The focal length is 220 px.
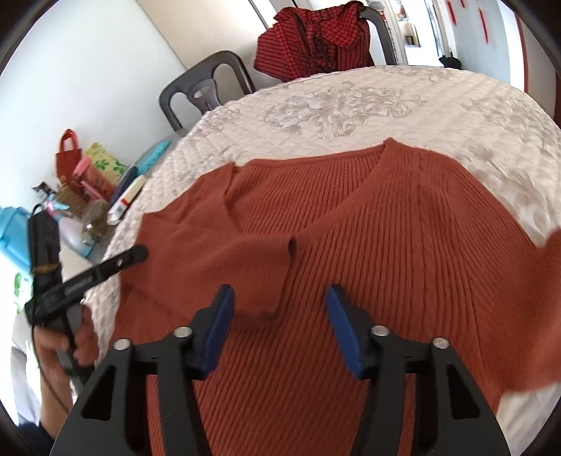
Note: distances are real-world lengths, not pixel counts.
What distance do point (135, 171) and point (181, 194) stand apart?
38.8 cm

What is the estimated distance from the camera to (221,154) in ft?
0.96

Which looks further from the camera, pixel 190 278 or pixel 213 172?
pixel 213 172

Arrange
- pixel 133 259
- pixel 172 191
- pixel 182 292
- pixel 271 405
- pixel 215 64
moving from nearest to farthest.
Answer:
1. pixel 271 405
2. pixel 182 292
3. pixel 133 259
4. pixel 172 191
5. pixel 215 64

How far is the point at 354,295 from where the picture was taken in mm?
104

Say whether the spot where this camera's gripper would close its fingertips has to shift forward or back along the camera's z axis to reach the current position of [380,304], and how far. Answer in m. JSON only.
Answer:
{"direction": "back", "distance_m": 0.034}

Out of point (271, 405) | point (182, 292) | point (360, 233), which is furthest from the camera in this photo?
point (182, 292)

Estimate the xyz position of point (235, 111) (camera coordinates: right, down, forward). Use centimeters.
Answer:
(-9.3, -27.1, 40.8)

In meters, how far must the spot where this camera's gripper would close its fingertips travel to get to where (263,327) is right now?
0.02

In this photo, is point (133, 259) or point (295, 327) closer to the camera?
point (295, 327)

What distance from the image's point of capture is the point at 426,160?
0.418 feet

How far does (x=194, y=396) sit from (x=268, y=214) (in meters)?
0.14

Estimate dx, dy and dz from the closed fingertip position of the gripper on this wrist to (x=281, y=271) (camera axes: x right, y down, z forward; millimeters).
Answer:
(0, -15, 0)

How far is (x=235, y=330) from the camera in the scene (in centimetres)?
12.0

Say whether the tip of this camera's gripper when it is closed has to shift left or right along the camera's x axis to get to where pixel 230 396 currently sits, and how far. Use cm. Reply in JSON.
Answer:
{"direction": "left", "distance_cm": 2.9}

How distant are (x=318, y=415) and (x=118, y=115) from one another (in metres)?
1.00

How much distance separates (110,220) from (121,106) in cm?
59.2

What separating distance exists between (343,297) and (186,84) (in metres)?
0.81

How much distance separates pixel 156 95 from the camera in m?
0.70

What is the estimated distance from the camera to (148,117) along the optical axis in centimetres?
69.5

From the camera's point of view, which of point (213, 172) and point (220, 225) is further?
point (213, 172)

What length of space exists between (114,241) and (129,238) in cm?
7.1

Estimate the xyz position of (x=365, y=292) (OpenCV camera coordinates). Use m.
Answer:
(0.045, 0.029, 0.102)

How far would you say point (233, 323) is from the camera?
0.12 meters

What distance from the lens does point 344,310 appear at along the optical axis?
0.09 meters

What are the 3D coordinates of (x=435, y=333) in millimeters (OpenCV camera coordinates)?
(72, 45, 73)

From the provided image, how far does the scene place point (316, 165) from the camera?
0.18 meters
